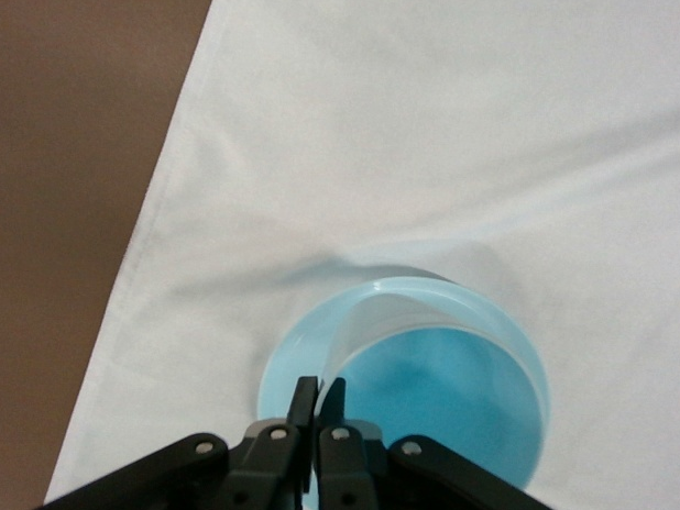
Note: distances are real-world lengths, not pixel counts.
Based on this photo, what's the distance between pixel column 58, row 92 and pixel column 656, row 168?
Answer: Just about 361 mm.
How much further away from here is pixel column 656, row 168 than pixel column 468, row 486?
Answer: I'd say 156 mm.
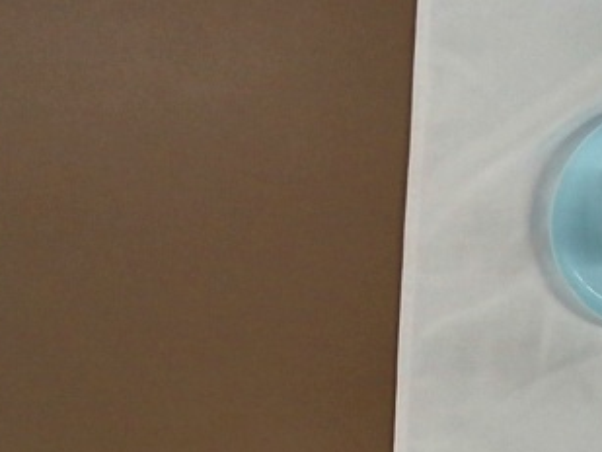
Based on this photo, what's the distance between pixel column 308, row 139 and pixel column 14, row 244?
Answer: Just about 260 mm.
